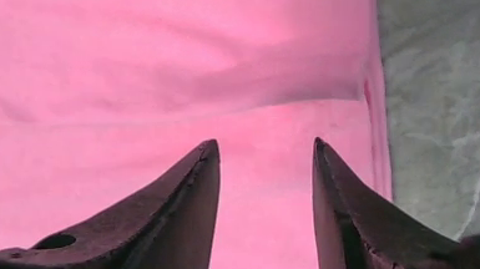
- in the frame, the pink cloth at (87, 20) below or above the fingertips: Above.
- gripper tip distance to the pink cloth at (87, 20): 0.104 meters.
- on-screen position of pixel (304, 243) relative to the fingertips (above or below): Below.
